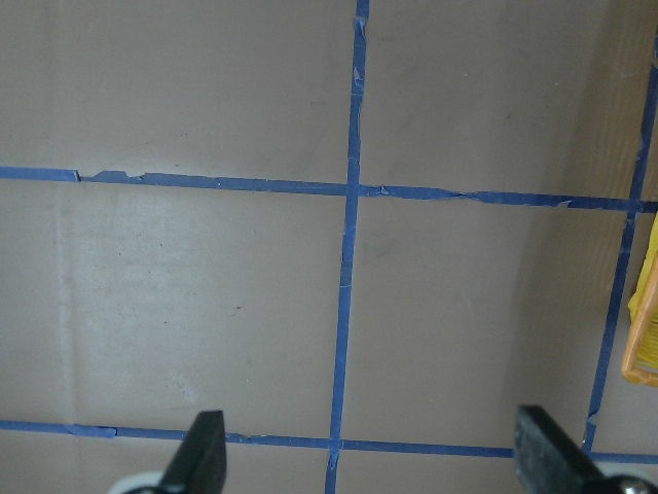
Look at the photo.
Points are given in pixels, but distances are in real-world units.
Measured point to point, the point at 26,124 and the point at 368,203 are 11 inches apart.
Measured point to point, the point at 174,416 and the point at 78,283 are 6 inches apart.
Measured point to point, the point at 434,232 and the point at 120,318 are 11 inches apart.
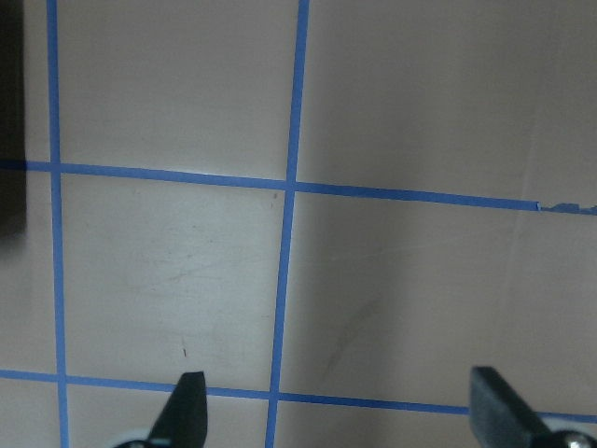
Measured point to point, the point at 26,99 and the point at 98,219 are 5 inches apart.
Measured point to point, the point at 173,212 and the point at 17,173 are 6 inches apart.
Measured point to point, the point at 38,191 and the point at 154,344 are 8 inches apart.
